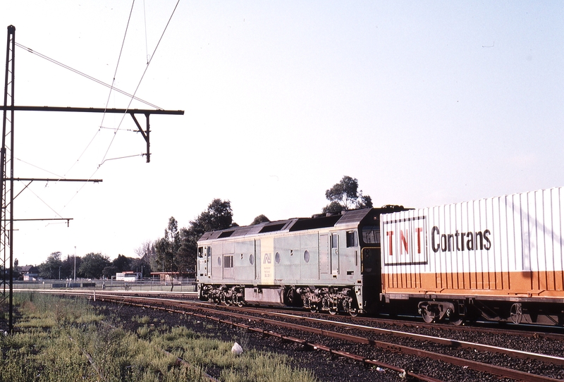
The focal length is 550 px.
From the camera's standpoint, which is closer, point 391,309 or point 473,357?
point 473,357

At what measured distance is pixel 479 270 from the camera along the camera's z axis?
16.4 m

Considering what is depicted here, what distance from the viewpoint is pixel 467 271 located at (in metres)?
16.9

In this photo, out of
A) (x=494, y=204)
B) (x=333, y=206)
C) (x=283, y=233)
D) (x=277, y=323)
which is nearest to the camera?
(x=494, y=204)

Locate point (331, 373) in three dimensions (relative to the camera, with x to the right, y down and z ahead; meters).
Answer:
(1.00, 3.68, 11.09)

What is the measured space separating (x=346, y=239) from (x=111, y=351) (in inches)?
471

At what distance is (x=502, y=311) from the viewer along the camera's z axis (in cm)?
1677

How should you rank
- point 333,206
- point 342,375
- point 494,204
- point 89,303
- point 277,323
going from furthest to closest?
1. point 333,206
2. point 89,303
3. point 277,323
4. point 494,204
5. point 342,375

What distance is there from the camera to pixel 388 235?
2028cm

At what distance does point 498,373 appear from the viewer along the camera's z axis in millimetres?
10266

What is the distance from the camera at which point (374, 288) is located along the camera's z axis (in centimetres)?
2119

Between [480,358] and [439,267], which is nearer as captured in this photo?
[480,358]

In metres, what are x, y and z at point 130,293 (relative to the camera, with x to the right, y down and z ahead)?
(-13.64, 9.21, 49.47)

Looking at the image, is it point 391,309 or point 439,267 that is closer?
point 439,267

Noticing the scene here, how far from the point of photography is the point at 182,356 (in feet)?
43.6

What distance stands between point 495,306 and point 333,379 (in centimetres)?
819

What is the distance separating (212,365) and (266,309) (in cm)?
1651

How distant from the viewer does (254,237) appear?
2789 cm

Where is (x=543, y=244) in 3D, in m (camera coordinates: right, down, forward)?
(6.90, 1.42, 14.51)

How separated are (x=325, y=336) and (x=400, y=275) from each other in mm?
4487

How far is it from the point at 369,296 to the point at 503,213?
6961mm

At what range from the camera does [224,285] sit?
104 ft

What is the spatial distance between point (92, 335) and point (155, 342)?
6.58 ft
